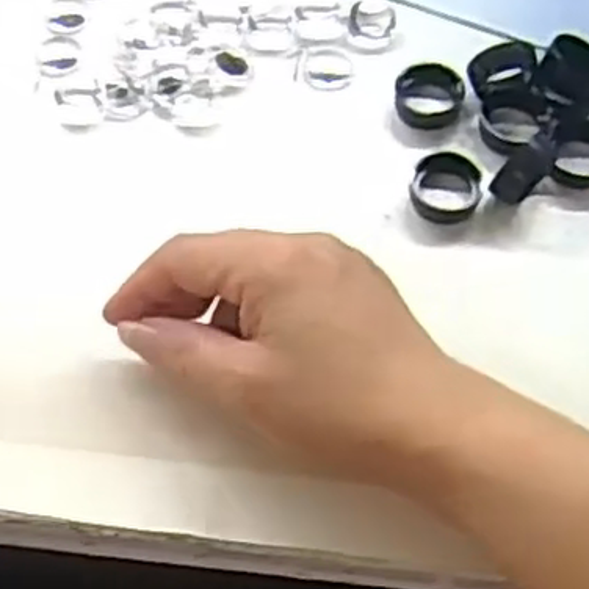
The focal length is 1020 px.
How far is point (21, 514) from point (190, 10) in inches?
9.20

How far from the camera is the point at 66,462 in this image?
1.162 feet

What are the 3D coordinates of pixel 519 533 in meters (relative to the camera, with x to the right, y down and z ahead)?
(0.067, 0.071, 0.306)

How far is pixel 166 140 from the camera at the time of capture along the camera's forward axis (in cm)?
42.7

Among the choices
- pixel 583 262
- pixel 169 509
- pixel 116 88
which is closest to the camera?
pixel 169 509

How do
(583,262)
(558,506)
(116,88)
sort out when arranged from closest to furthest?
1. (558,506)
2. (583,262)
3. (116,88)

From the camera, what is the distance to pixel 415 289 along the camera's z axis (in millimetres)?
398

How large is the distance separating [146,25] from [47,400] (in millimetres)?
182

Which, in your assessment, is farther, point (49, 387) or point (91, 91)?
point (91, 91)

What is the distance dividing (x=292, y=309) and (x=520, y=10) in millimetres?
222

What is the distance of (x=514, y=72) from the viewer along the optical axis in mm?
427

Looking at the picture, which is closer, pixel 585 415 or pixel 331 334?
pixel 331 334

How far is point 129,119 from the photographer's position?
0.433 meters

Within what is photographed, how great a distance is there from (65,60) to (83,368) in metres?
0.156

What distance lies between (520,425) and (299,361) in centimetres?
7.0

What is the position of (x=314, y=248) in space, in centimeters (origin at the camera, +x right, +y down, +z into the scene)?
(0.6, -1.5, 32.8)

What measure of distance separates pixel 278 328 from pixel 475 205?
0.411ft

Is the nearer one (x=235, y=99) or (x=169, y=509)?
(x=169, y=509)

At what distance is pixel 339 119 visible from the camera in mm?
433

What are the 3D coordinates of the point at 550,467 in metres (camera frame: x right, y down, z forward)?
(0.076, 0.051, 0.305)

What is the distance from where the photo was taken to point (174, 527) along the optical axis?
1.124ft

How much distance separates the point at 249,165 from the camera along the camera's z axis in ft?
1.377

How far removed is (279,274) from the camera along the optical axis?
0.321m
